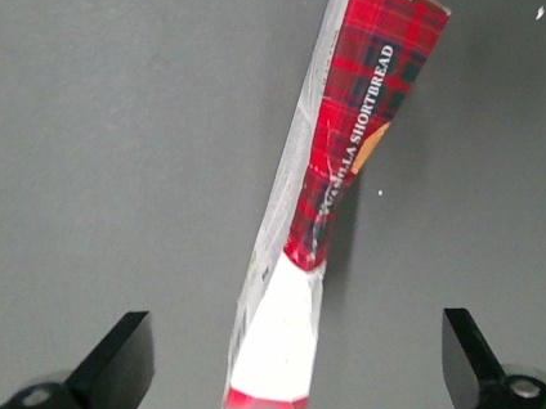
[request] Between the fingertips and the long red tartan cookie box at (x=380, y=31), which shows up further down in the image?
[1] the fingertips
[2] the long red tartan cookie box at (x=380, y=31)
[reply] [1]
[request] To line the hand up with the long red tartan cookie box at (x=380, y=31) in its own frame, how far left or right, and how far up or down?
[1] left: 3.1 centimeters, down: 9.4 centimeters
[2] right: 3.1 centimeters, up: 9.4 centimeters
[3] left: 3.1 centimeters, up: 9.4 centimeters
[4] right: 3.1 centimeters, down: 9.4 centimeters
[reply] [2]
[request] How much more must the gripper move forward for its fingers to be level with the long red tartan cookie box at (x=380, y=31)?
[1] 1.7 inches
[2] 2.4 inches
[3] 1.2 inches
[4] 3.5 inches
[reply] [1]
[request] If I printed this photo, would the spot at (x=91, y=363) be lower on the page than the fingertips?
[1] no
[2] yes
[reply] [2]
